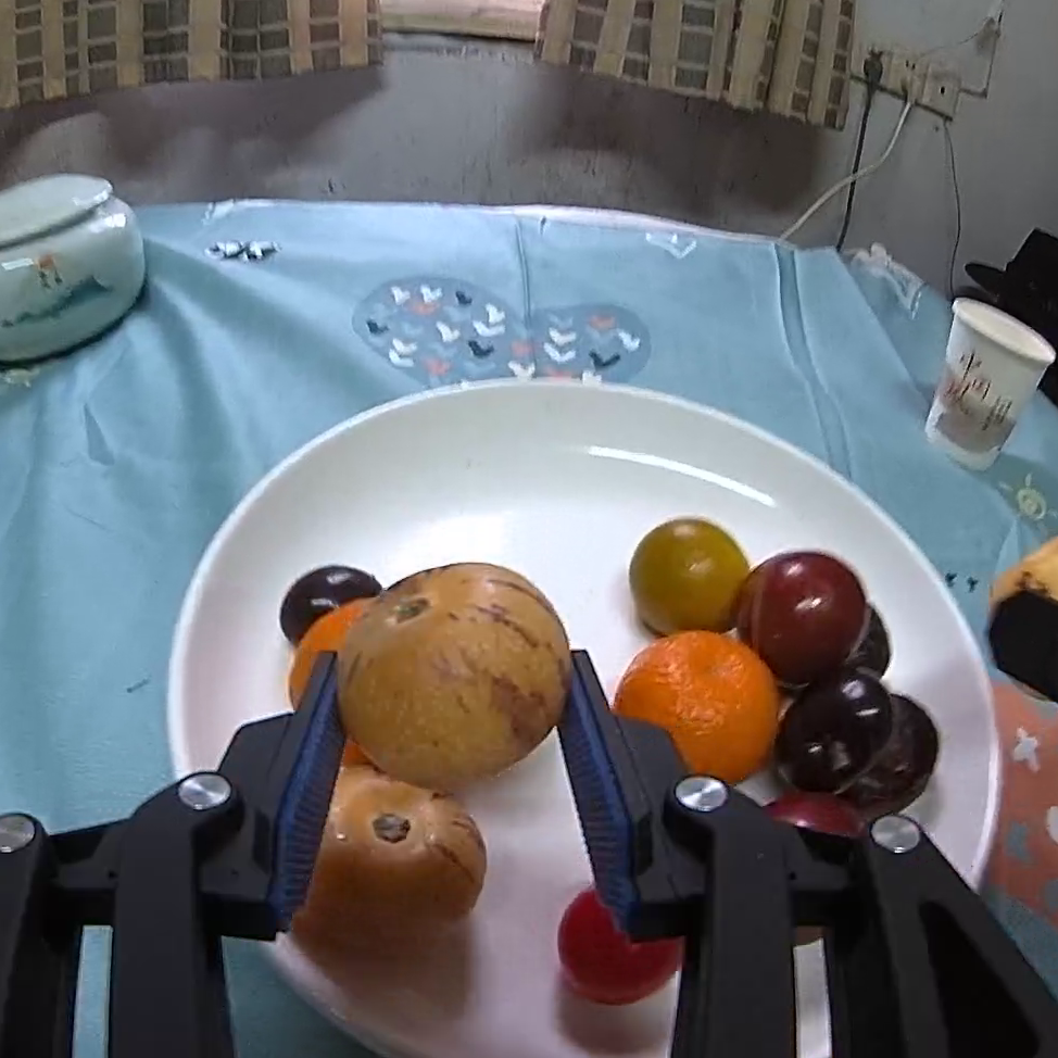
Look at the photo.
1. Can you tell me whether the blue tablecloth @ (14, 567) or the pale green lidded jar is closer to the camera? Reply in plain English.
Going with the blue tablecloth.
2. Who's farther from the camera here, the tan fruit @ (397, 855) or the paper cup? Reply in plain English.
The paper cup is farther.
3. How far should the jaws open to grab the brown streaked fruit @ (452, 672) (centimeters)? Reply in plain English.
Close to 4 centimetres.
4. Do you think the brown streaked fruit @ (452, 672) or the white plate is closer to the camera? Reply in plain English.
The brown streaked fruit is nearer.
